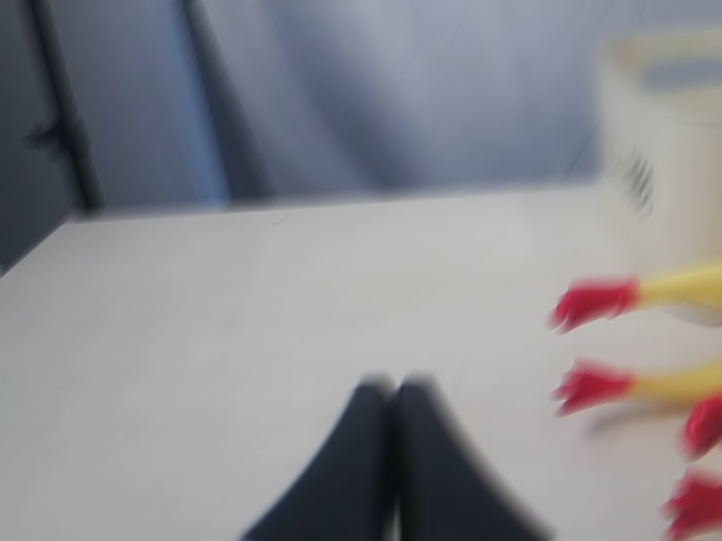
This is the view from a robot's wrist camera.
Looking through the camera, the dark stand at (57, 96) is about 0.78 meters away.
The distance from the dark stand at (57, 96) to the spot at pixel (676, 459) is 0.72 meters.
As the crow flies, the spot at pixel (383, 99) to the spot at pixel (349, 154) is 0.11 meters.
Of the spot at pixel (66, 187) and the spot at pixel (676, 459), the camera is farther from the spot at pixel (66, 187).
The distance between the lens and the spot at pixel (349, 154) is 0.93 meters.
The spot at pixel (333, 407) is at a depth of 0.42 meters.
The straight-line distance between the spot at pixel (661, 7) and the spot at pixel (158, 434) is 0.65 meters.
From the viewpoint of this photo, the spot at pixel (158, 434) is 0.43 meters away.
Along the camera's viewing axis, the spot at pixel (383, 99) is 0.84 meters out.
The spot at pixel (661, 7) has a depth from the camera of 0.71 meters.
